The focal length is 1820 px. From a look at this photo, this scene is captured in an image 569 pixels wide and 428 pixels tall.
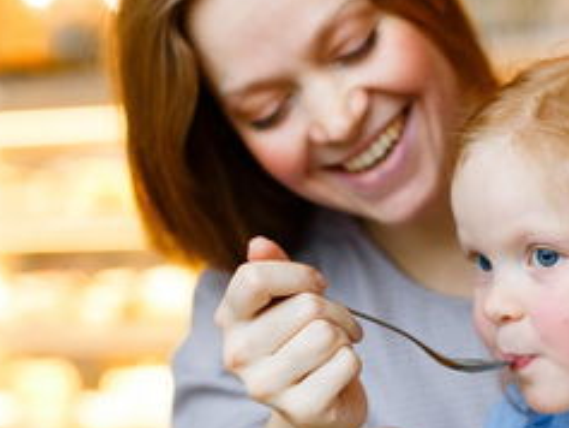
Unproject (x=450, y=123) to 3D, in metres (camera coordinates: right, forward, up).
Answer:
(0.16, 1.70, 0.08)

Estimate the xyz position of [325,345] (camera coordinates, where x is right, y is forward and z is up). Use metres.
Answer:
(0.03, 1.25, -0.09)

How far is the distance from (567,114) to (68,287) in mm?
3841

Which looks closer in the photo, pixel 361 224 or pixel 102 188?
pixel 361 224

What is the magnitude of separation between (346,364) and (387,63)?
44cm

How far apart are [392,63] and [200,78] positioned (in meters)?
0.20

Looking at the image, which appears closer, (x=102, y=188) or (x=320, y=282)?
(x=320, y=282)

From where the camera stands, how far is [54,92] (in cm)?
494

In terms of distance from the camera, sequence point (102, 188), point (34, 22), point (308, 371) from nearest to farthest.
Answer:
point (308, 371)
point (102, 188)
point (34, 22)

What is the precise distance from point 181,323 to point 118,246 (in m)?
0.29

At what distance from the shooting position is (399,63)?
1628 mm

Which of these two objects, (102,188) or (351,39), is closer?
(351,39)

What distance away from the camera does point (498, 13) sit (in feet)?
20.3

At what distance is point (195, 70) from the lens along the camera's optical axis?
5.56 ft

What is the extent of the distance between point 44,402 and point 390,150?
3571 mm

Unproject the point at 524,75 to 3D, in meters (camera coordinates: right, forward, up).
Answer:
(0.19, 1.46, 0.11)

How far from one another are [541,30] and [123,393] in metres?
2.07

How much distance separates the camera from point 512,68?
165 cm

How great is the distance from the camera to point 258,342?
1269 mm

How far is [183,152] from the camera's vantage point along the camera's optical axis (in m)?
1.76

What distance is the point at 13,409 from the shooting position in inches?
202

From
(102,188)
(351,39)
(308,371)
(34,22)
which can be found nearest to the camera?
(308,371)

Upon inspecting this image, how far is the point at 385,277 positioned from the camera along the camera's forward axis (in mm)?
1848
